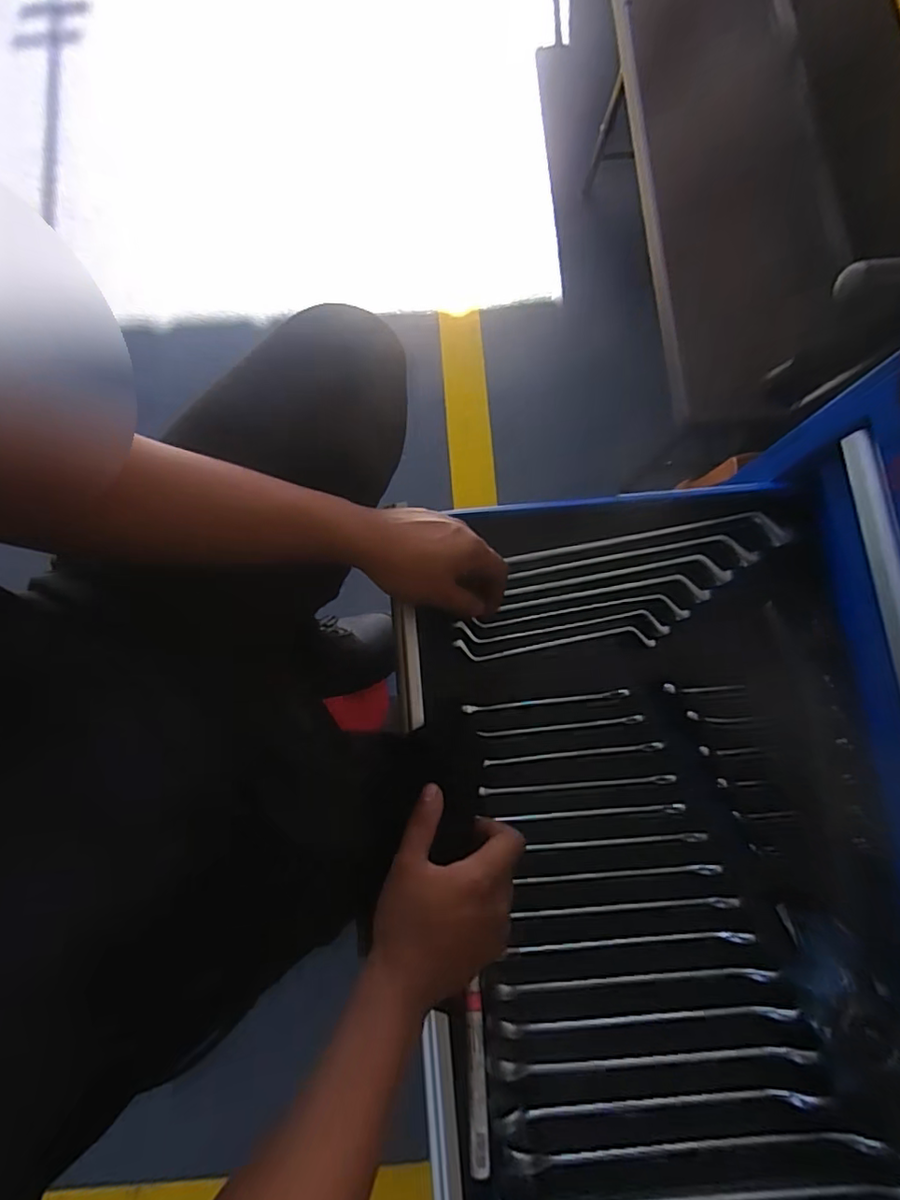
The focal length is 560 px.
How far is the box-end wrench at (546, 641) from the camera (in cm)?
51.6
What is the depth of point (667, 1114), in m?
0.436
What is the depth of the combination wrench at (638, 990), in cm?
46.0
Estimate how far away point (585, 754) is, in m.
0.491
